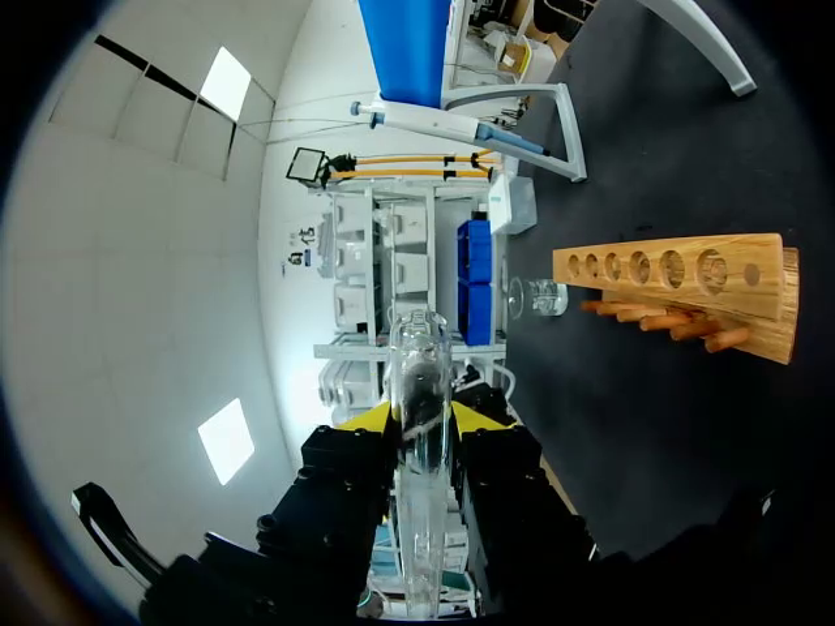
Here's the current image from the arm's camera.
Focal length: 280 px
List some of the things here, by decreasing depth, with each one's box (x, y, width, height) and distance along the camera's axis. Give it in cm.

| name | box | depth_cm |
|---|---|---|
| white plastic container | [334, 361, 42, 47] | 195.2 |
| white plastic container | [334, 283, 35, 48] | 185.8 |
| white plastic container | [334, 240, 35, 39] | 184.8 |
| white plastic container | [334, 200, 34, 35] | 179.5 |
| blue plastic bin | [458, 280, 34, 66] | 178.6 |
| white plastic container | [394, 253, 35, 40] | 176.2 |
| white plastic container | [384, 205, 43, 43] | 173.2 |
| blue plastic bin | [457, 220, 35, 64] | 171.1 |
| white plastic container | [488, 173, 50, 62] | 48.5 |
| clear glass beaker | [508, 276, 61, 44] | 38.5 |

